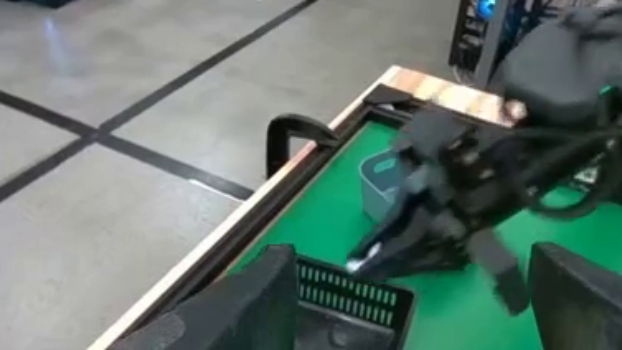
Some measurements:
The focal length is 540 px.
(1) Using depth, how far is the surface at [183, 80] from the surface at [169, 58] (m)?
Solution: The distance is about 0.24 metres.
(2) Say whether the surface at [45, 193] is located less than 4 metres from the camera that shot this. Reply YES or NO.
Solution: YES.
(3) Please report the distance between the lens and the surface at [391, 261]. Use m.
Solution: Maybe 0.37 metres.
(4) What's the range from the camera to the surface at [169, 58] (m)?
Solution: Roughly 2.70 metres.
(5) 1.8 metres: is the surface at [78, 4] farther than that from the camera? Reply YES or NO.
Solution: YES.
